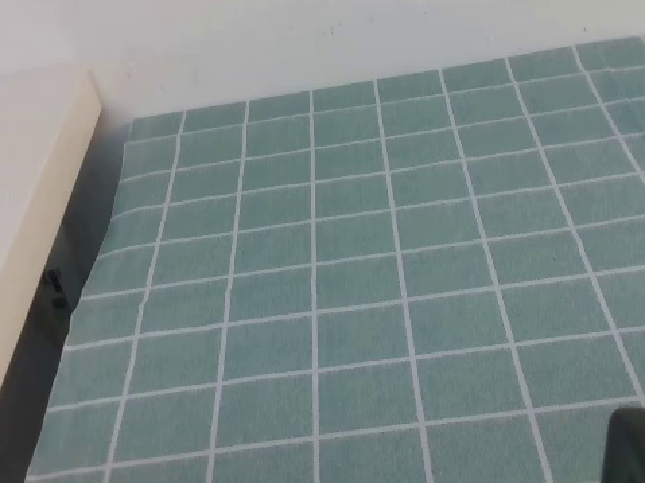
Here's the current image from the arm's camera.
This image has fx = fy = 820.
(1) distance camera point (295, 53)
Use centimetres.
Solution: 63.2 centimetres
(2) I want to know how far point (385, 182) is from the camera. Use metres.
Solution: 0.534 metres
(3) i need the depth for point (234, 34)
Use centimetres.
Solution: 62.1 centimetres
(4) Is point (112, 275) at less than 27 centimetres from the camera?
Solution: No
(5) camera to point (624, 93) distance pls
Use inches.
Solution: 22.4 inches
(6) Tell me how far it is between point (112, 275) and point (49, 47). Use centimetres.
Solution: 21.6 centimetres
